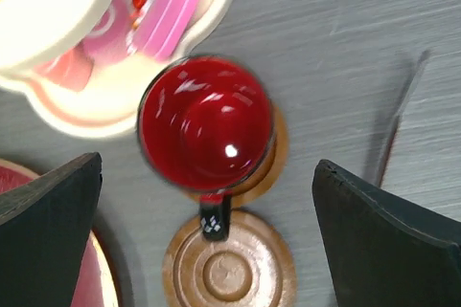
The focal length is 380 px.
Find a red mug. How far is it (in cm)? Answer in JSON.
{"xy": [206, 136], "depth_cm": 28.1}
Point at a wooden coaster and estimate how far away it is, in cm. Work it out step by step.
Position in the image: (230, 290)
Opposite edges: (164, 292), (294, 269)
Size in pixels = sqrt((294 - 164)^2 + (292 - 269)^2) = 132 px
Real size ≈ 10.8 cm
Depth = focal length * real size / size in pixels = 380 * 10.8 / 132 = 31.1 cm
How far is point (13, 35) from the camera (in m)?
0.211
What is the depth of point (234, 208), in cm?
31.4
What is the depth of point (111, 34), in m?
0.320
